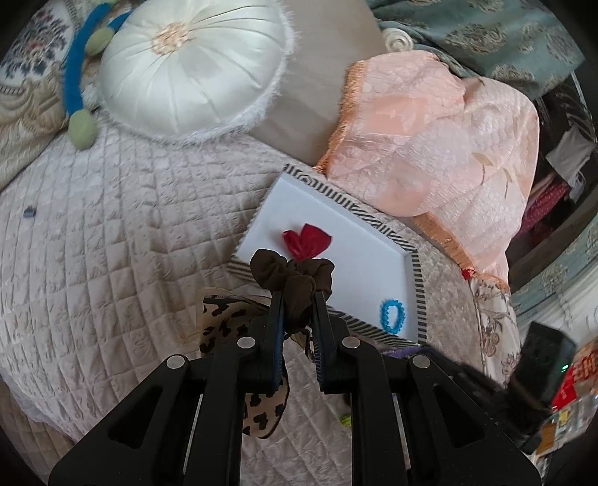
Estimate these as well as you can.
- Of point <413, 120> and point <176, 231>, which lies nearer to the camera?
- Point <176, 231> is nearer.
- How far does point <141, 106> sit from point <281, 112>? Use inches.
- Best guess: 12.0in.
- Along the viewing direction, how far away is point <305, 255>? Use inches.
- The camera is 12.2in from point <305, 255>.
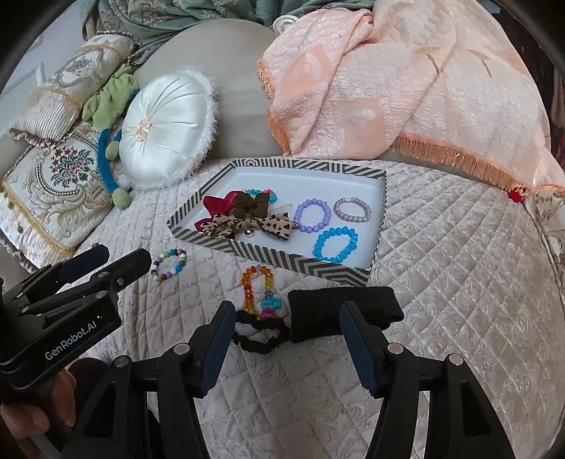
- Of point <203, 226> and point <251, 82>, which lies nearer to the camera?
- Point <203, 226> is nearer.
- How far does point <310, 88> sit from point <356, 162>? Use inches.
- Best guess: 8.0in.
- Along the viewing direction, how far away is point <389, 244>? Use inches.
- The camera is 11.0in from point <389, 244>.
